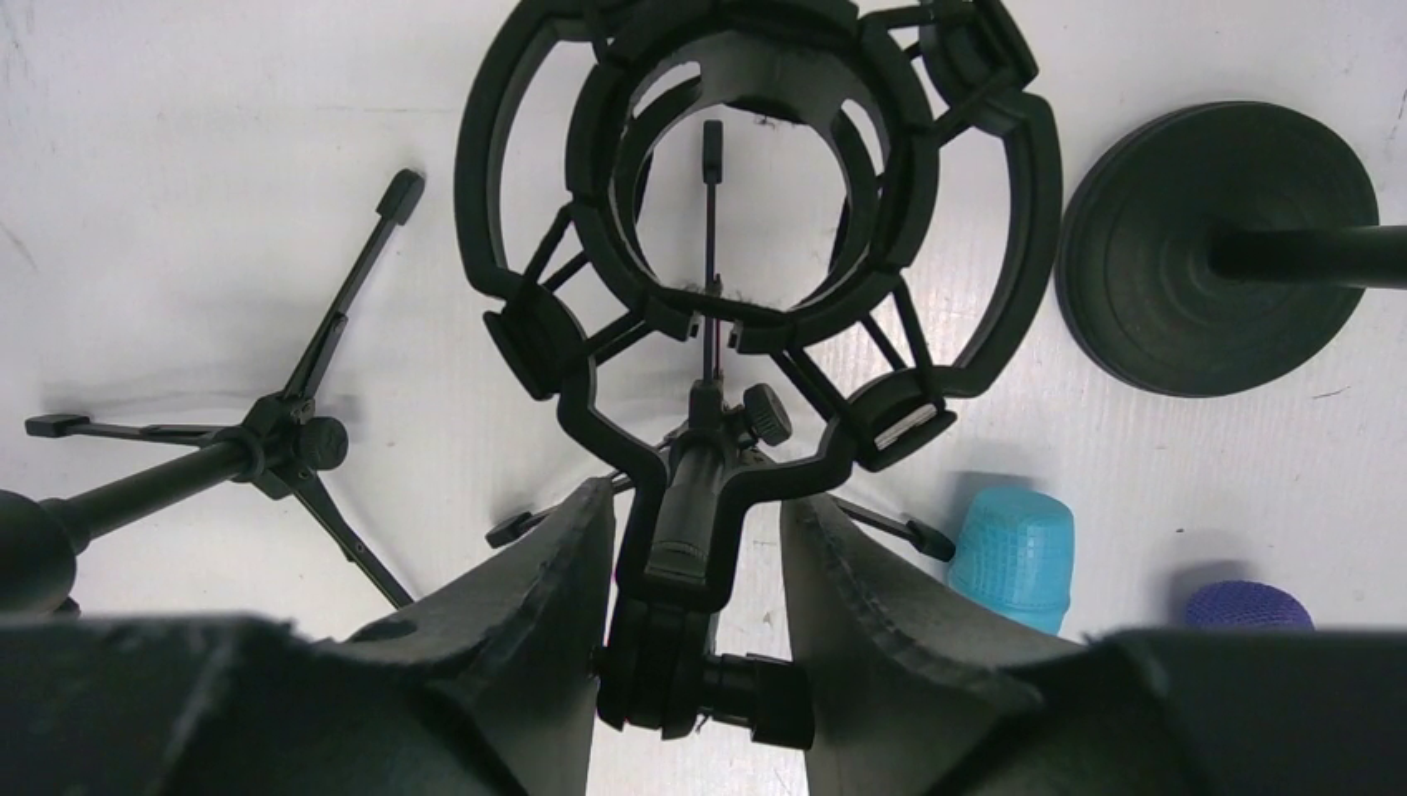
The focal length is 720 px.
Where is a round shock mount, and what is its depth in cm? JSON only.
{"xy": [793, 57], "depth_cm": 10.4}
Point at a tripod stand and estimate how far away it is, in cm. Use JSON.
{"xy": [271, 451], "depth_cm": 27.7}
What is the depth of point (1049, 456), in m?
0.297
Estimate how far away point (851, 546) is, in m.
0.102
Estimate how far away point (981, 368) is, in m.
0.114
